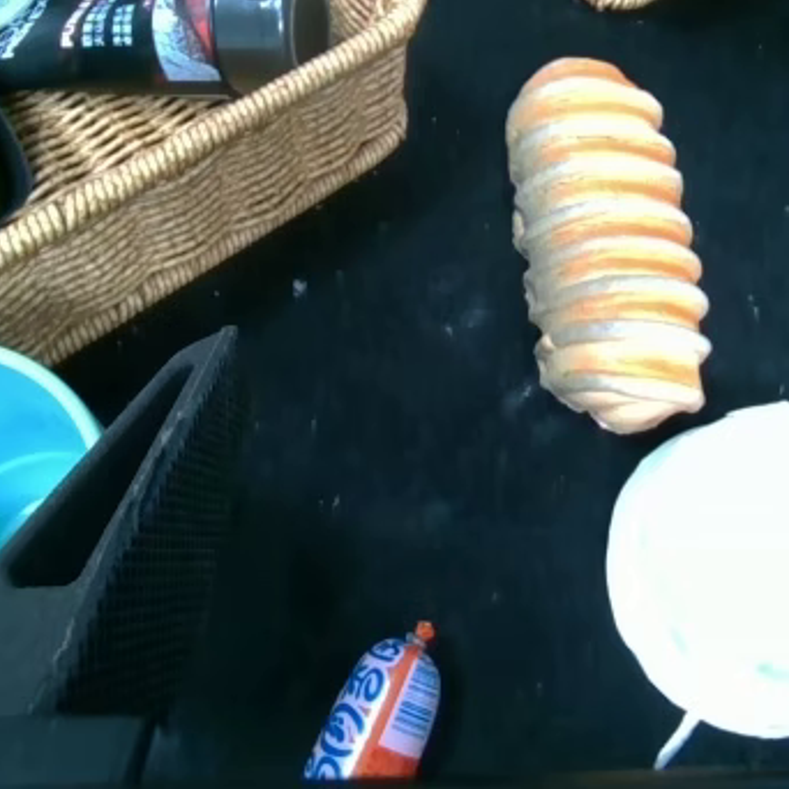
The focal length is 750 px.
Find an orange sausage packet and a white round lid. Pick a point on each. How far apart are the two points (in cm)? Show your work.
Orange sausage packet: at (379, 709), depth ≈ 20.2 cm
White round lid: at (753, 570), depth ≈ 24.7 cm
Difference across the image ≈ 12.2 cm
Depth difference = 24.7 - 20.2 = 4.5 cm
Distance = √(difference across the image² + depth difference²) = √(12.2² + 4.5²) = 13.0 cm
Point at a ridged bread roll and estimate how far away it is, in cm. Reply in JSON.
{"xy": [610, 234], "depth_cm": 25.0}
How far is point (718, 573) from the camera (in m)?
0.245
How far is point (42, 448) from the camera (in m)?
0.210
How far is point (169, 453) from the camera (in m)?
0.088
